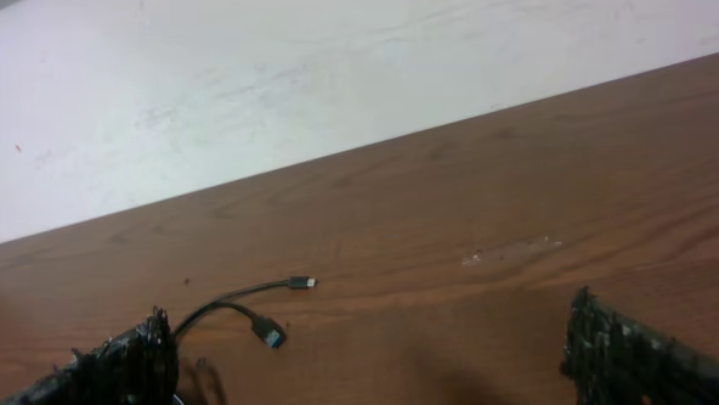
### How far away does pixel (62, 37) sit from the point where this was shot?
22.9 inches

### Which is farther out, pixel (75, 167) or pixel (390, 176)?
Pixel (75, 167)

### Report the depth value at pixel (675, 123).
16.2 inches

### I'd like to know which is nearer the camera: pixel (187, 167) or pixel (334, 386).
Pixel (334, 386)

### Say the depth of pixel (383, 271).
14.4 inches

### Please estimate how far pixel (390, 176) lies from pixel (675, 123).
12.4 inches

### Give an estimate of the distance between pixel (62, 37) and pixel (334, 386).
25.3 inches

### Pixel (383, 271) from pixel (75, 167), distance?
25.1 inches

